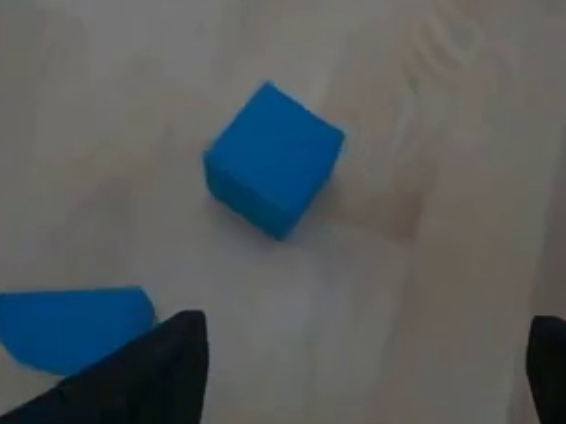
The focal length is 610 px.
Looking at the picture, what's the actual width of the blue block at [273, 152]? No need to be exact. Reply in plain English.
Somewhere near 31 mm.

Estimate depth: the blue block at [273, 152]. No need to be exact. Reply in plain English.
I'd say 171 mm.

